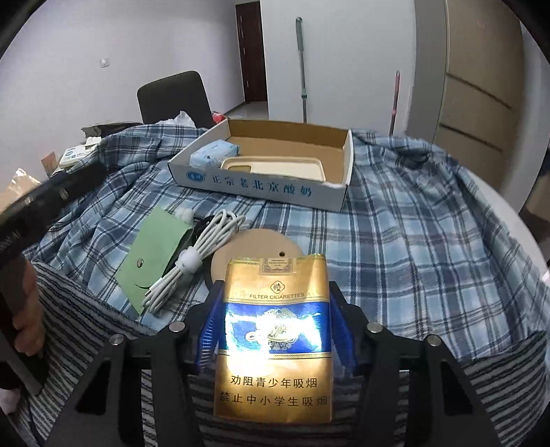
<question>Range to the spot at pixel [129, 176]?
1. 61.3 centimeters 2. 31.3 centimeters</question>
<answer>2. 31.3 centimeters</answer>
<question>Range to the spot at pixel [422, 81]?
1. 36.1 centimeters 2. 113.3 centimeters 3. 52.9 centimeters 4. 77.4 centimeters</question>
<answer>4. 77.4 centimeters</answer>
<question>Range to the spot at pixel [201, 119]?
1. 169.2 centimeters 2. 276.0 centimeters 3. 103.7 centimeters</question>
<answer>3. 103.7 centimeters</answer>
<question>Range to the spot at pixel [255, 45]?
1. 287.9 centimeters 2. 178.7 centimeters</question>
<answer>1. 287.9 centimeters</answer>
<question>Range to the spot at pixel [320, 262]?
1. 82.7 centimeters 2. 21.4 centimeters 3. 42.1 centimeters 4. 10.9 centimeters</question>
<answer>4. 10.9 centimeters</answer>
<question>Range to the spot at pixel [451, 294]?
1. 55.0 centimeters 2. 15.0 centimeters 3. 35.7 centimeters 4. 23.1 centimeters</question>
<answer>2. 15.0 centimeters</answer>
